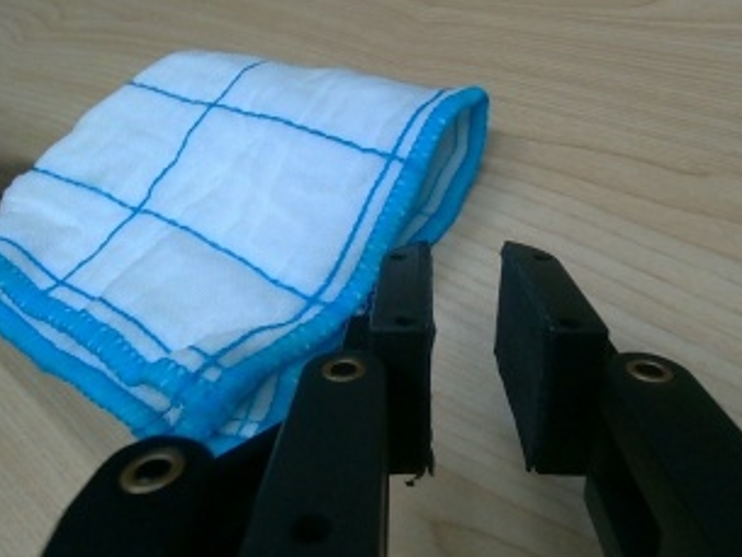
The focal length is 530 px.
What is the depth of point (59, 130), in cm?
25.1
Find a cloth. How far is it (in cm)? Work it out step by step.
Location: (169, 266)
Opposite edges: (61, 376), (330, 71)
Apparent size = sqrt((330 - 61)^2 + (376 - 71)^2) = 407 px
Physical size ≈ 12.2 cm
Depth = focal length * physical size / apparent size = 530 * 12.2 / 407 = 15.9 cm
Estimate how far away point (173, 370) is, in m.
0.126
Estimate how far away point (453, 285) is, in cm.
15.6
